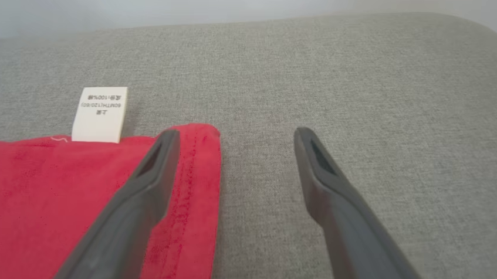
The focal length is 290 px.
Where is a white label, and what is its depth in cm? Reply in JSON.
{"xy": [100, 114], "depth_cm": 15.8}
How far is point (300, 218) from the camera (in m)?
0.13
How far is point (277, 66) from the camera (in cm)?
21.5
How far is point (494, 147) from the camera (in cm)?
16.5
